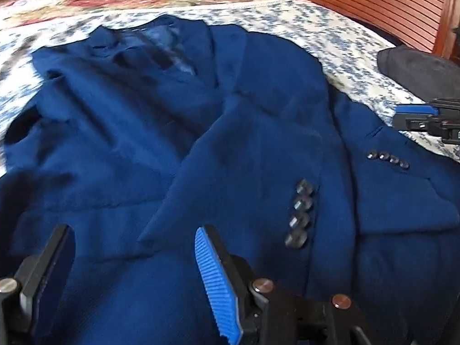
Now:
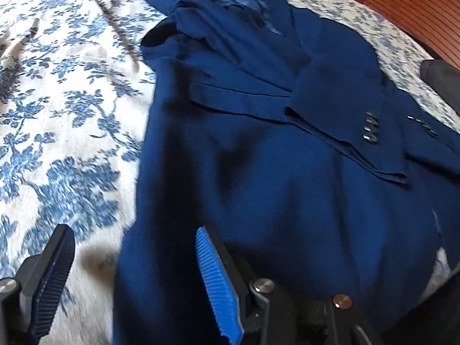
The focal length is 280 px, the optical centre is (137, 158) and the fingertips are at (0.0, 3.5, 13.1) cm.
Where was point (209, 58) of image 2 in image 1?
[77, 146]
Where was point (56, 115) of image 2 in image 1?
out of view
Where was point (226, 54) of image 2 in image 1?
[95, 138]
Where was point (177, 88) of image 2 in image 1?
out of view
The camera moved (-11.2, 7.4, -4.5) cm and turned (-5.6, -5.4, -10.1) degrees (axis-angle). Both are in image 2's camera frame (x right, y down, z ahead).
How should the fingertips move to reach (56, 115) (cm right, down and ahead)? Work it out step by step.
Match in image 1: out of view, so can't triangulate
Estimated depth ≈ 22.0 cm
Right of the camera ≈ -6.6 cm
Down from the camera ≈ -3.5 cm
From the fingertips = (right, down, depth) − fingertips = (-6.6, -3.5, 22.0) − (0.0, 3.5, 13.1) = (-6.6, -7.0, 8.9) cm
Would closing now pinch that exact spot? no
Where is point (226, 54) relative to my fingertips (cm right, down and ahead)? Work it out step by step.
Match in image 1: (95, 138)
Lens distortion: too large to triangulate
Estimated depth ≈ 29.9 cm
Right of the camera ≈ 10.4 cm
Down from the camera ≈ -12.2 cm
From the fingertips = (right, down, depth) − fingertips = (10.4, -12.2, 29.9) − (0.0, 3.5, 13.1) = (10.4, -15.7, 16.8) cm
Would closing now pinch that exact spot? no
